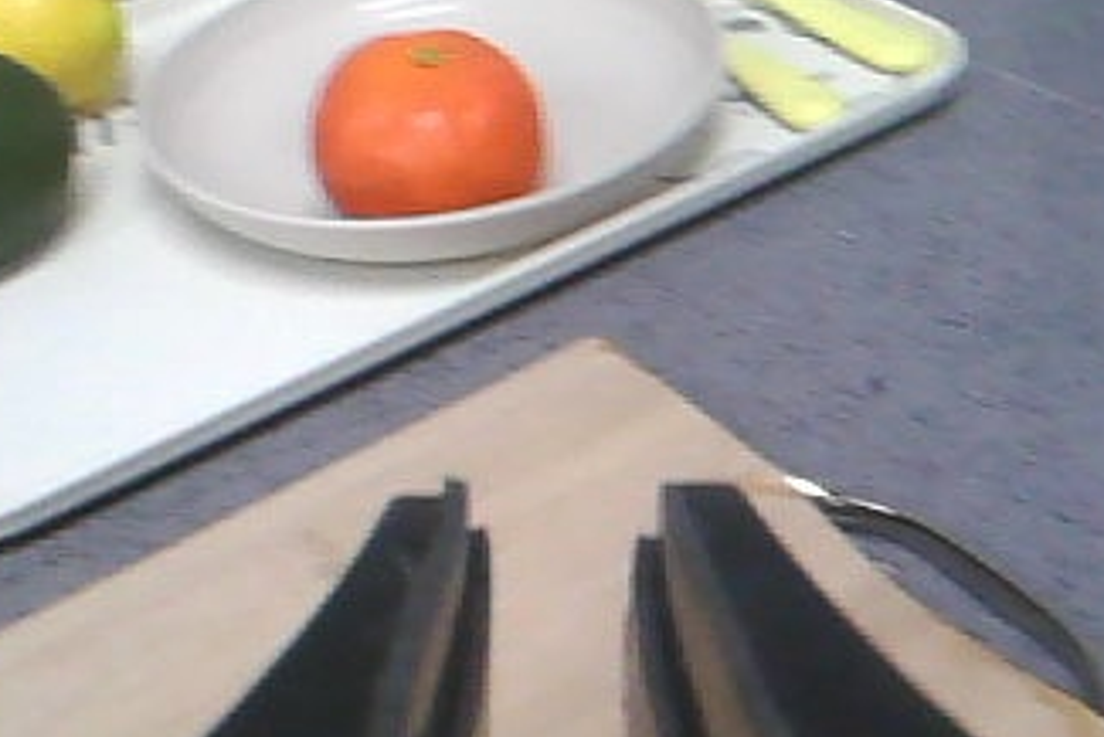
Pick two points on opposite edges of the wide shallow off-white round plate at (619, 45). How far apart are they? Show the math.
True size ≈ 19.3 cm
Opposite edges: (140, 103), (715, 103)
Size in pixels = 715 − 140 = 575 px
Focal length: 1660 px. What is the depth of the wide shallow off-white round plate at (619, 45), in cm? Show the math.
Depth = focal length × true size / size in pixels = 1660 × 19.3 / 575 = 55.7 cm
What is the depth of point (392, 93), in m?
0.478
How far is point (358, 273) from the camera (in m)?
0.502
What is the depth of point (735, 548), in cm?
10.7
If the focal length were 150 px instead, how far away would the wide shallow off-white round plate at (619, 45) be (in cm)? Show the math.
Depth = focal length × true size / size in pixels = 150 × 19.3 / 575 = 5.0 cm
